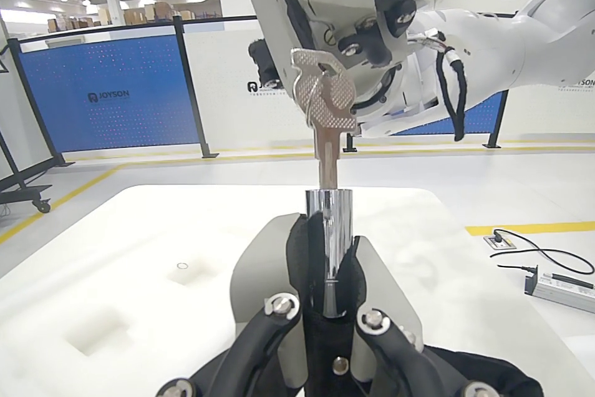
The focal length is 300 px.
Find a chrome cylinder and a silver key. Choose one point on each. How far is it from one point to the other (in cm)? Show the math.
Chrome cylinder: pixel (328, 210), depth: about 11.5 cm
Silver key: pixel (323, 90), depth: about 10.5 cm
Difference in the image plane: about 4.1 cm
Depth difference = 11.5 - 10.5 = 1.0 cm
Total distance = sqrt(difference in the image plane^2 + depth difference^2) = sqrt(4.1^2 + 1.0^2) = 4.2 cm
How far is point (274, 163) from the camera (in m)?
2.68
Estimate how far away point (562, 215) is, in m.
1.74
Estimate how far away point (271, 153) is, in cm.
297.4
